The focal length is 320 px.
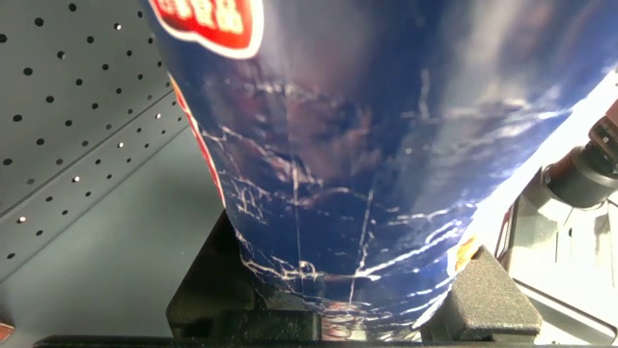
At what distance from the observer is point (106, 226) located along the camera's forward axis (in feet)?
0.992

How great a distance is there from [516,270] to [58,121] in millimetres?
528

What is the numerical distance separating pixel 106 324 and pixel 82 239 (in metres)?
0.088

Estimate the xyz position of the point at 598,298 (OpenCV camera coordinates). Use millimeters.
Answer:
(379, 153, 407)

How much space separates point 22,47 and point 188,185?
17.0 cm

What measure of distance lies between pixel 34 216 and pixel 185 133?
168 millimetres

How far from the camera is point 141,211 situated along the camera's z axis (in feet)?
1.034

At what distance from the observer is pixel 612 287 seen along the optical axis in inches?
16.40

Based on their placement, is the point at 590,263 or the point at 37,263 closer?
the point at 37,263

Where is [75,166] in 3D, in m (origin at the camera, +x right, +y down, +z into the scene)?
(-0.209, -0.012, 0.284)

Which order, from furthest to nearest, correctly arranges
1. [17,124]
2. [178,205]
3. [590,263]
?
[590,263] > [178,205] > [17,124]

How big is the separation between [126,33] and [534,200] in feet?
1.837

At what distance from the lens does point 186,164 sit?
0.355 meters

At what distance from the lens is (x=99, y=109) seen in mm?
282

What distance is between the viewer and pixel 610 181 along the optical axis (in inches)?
15.83

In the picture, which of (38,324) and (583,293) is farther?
(583,293)

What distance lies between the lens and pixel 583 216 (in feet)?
1.525

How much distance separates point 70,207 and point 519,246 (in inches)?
21.22

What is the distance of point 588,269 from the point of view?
1.400ft

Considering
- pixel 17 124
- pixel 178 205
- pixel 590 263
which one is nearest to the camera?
pixel 17 124

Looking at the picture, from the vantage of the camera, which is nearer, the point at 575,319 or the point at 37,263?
the point at 37,263

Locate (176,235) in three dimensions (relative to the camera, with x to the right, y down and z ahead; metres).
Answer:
(-0.125, 0.053, 0.302)

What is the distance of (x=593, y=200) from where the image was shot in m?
0.435
